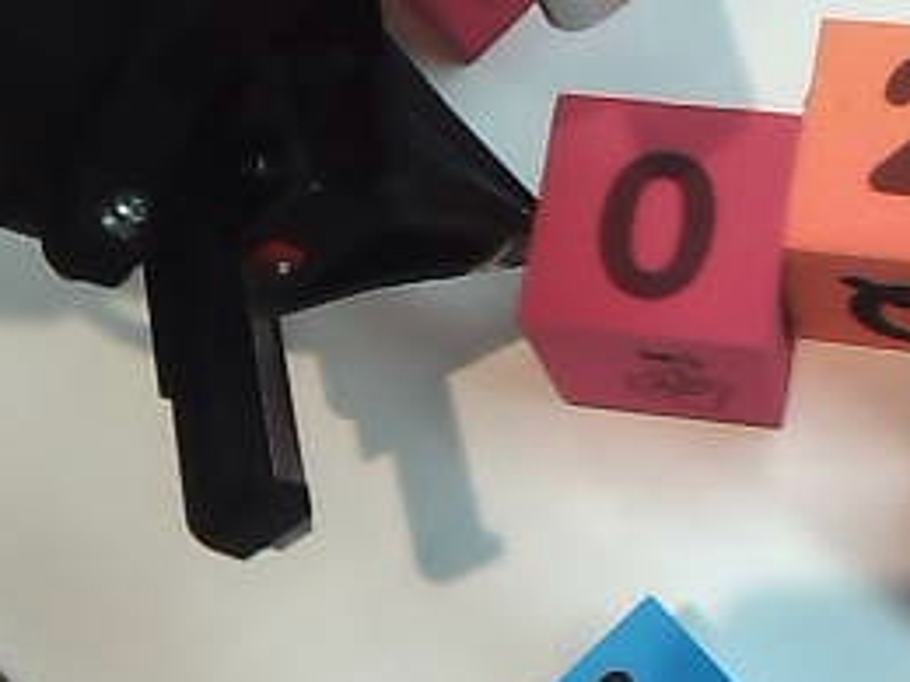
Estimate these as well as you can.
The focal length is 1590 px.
Query: Should a rope on the red block near (656,264) be pulled leftwards to centre it in the frame?
Result: Yes.
Query: Cutting the print down the middle and keeping only the left piece, would you still have most of the red block near (656,264)?
Result: No.
